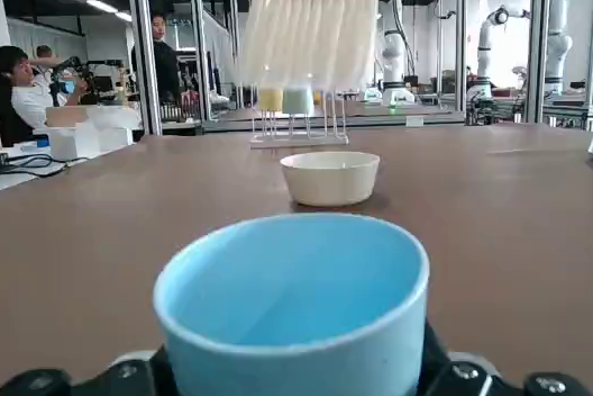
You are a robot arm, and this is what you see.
the cup seen at (294,320) lateral offset from jaws = Left 0.2 in
